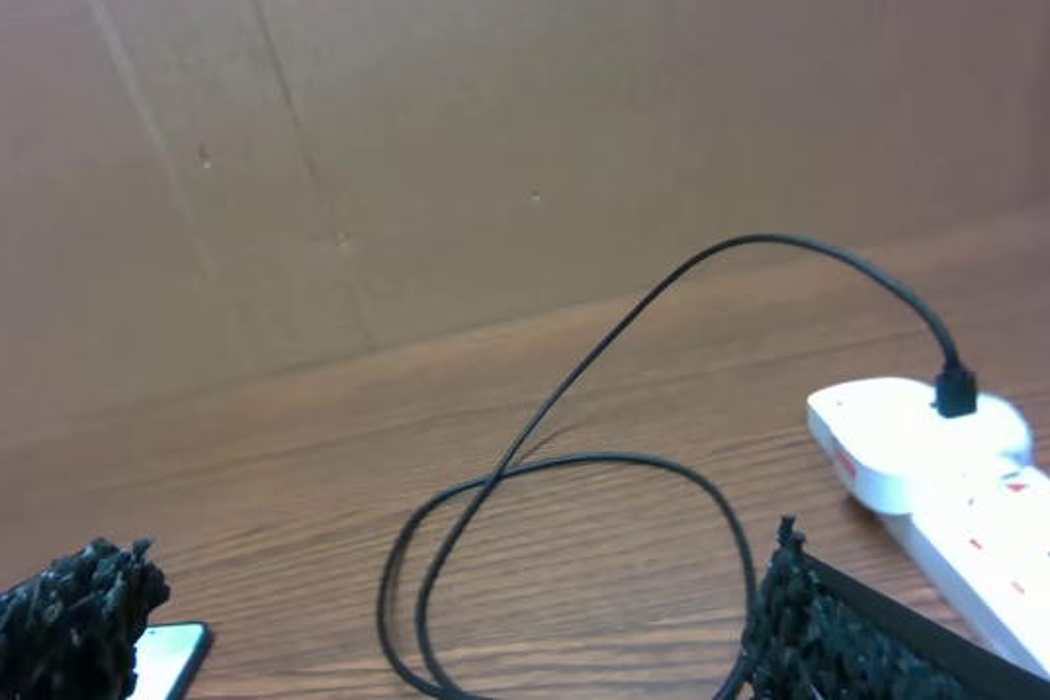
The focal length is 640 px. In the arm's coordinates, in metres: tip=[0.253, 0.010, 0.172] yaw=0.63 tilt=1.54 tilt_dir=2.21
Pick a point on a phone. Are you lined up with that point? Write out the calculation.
Phone: at (173, 644)
Spot straight below the gripper: below the image
Offset right in the image ≈ -0.216 m
Offset up in the image ≈ 0.170 m
Image right, in the arm's axes = (cos(yaw), sin(yaw)) = (cos(0.63), sin(0.63)) = (0.808, 0.589)
Image up, in the arm's axes = (-sin(yaw), cos(yaw)) = (-0.589, 0.808)
Move = offset right × image right + offset up × image up = -0.216 × (0.808, 0.589) + 0.170 × (-0.589, 0.808) = (-0.275, 0.010) m
New position = tip + move = (0.253, 0.010) + (-0.275, 0.010) = (-0.022, 0.020) m
Length of the move = √((-0.275)² + 0.010²) = 0.275 m
Lined up (within 0.02 m)? 0.275 ≥ 0.02, so no
